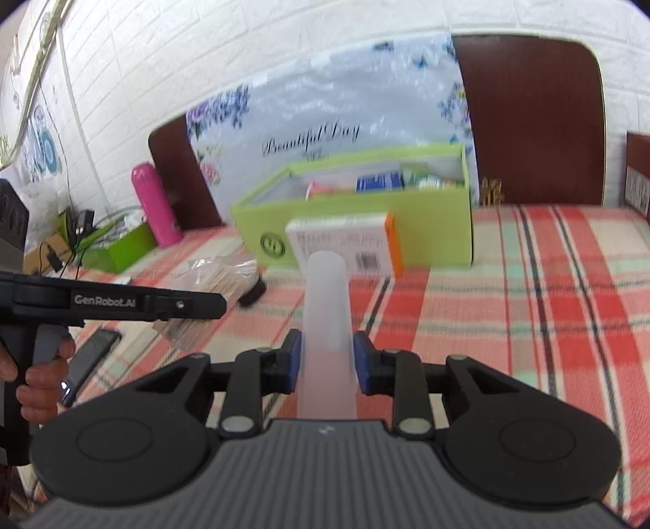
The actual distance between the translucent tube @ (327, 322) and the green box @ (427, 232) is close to 17.7cm.
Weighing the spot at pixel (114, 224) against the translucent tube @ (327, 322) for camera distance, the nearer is the translucent tube @ (327, 322).
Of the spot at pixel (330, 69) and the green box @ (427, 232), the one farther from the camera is the spot at pixel (330, 69).
